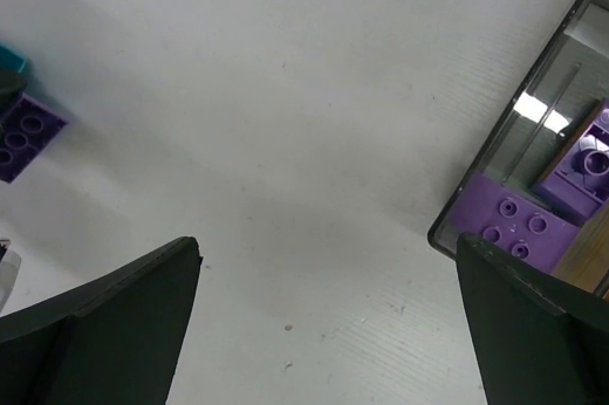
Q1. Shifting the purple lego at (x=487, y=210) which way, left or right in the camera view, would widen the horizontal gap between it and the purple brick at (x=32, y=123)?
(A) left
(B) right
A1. (B) right

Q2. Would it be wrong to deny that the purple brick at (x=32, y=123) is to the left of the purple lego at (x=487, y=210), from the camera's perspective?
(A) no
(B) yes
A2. (B) yes

